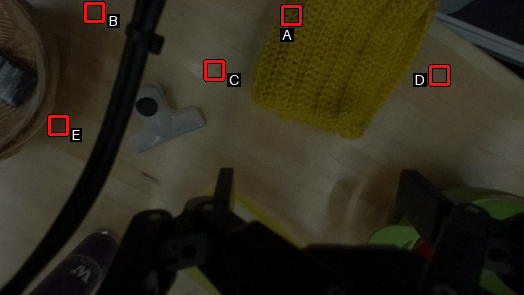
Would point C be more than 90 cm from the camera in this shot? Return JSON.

{"answer": false}

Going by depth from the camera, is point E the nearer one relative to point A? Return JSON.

{"answer": false}

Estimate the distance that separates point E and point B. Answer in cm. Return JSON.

{"answer_cm": 13.6}

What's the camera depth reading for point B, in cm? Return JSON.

{"answer_cm": 32.8}

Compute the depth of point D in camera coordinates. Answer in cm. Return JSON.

{"answer_cm": 36.3}

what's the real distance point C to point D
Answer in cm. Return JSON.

{"answer_cm": 26.9}

